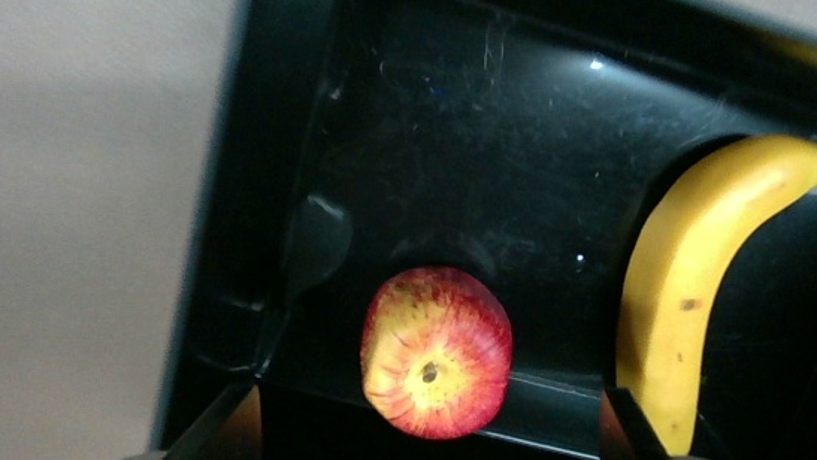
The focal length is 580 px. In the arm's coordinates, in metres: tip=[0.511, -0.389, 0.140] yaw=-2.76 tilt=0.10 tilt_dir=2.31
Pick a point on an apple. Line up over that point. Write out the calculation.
Apple: pixel (436, 353)
Where the gripper would land: (434, 316)
Gap right in the image: about 0.000 m
Gap up in the image: about -0.015 m
Image right, in the arm's axes = (cos(yaw), sin(yaw)) = (cos(-2.76), sin(-2.76)) = (-0.928, -0.372)
Image up, in the arm's axes = (-sin(yaw), cos(yaw)) = (0.372, -0.928)
Move = gap right * image right + gap up * image up = 0.000 * (-0.928, -0.372) + (-0.015) * (0.372, -0.928) = (-0.006, 0.014) m
Target = tip + move = (0.511, -0.389) + (-0.006, 0.014) = (0.505, -0.375) m
Length of the move = sqrt((-0.006)^2 + 0.014^2) = 0.015 m
Lined up already (within 0.02 m)? 0.015 < 0.02, so yes
